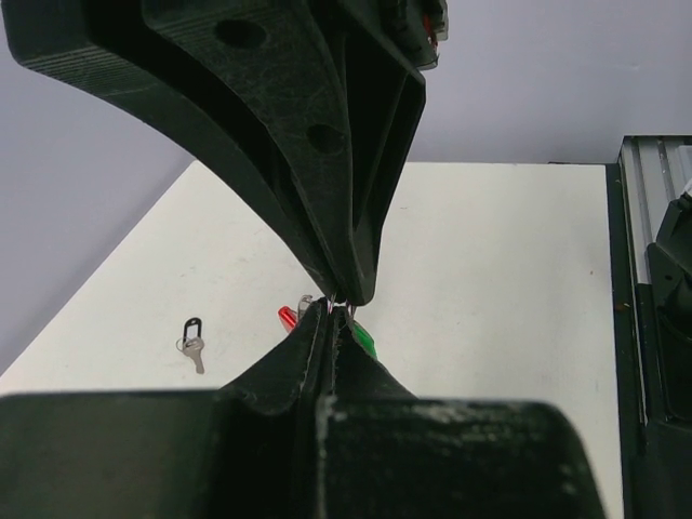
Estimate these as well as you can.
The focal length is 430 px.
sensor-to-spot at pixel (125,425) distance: 32 mm
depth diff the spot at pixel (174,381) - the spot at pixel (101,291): -139 mm
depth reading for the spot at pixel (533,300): 449 mm
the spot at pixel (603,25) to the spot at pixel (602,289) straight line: 312 mm
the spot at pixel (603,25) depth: 492 mm
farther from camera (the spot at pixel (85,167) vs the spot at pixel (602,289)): the spot at pixel (85,167)
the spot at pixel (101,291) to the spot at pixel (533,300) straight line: 585 mm
